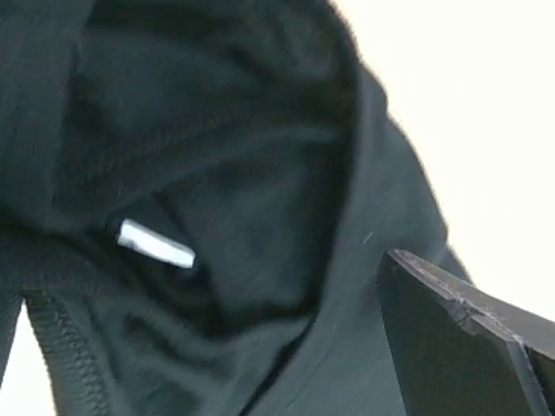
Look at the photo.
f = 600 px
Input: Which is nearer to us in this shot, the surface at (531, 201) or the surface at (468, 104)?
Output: the surface at (468, 104)
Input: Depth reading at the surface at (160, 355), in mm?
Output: 158 mm
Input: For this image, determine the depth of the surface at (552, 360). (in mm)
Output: 86 mm
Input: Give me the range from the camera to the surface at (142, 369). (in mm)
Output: 156 mm
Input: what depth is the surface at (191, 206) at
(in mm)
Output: 152 mm
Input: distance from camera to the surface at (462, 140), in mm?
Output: 213 mm
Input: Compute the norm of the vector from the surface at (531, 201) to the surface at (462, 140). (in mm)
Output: 54 mm
